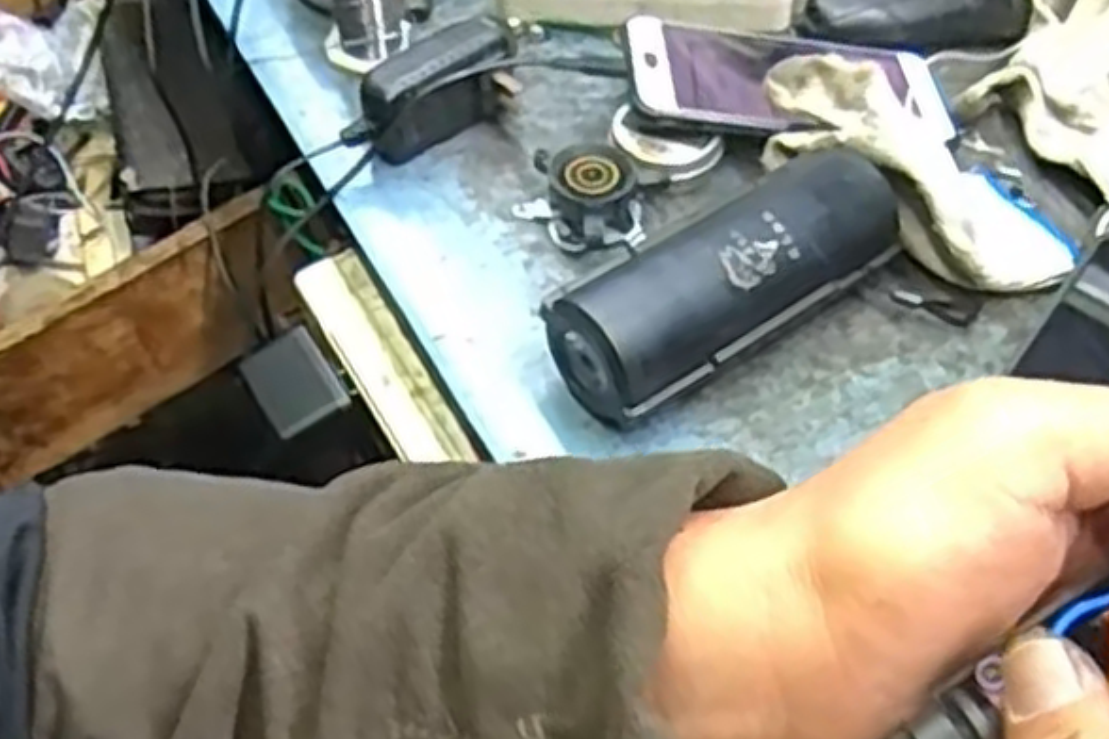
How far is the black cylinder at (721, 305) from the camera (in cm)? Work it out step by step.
Opposite edges: (562, 382), (889, 185)
Real size ≈ 15.3 cm
Apparent size = sqrt((889 - 562)^2 + (382 - 185)^2) = 382 px
Focal length ≈ 1240 px
Depth = focal length * real size / apparent size = 1240 * 15.3 / 382 = 49.7 cm
